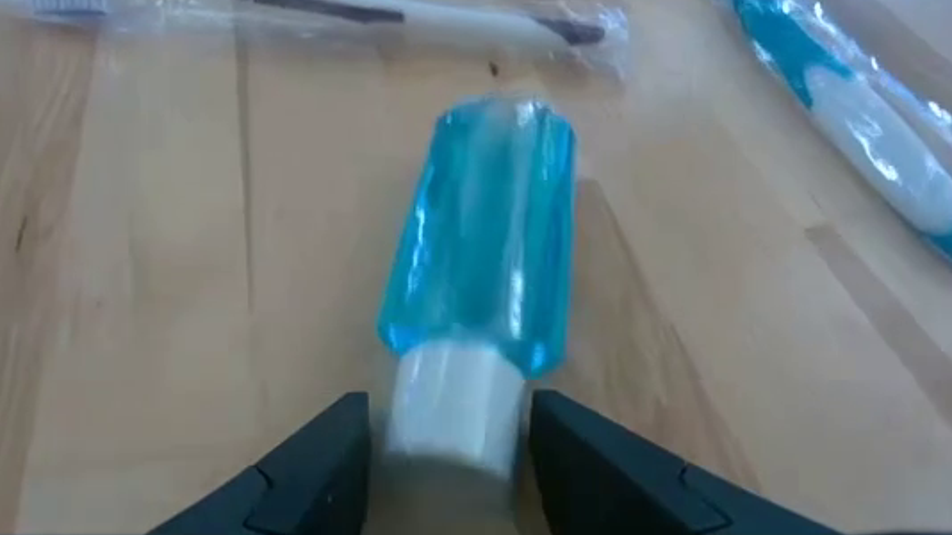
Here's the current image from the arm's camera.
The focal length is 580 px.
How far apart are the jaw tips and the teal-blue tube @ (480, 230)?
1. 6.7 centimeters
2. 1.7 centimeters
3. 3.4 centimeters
3.
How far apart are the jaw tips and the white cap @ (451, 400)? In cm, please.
1.9 centimeters
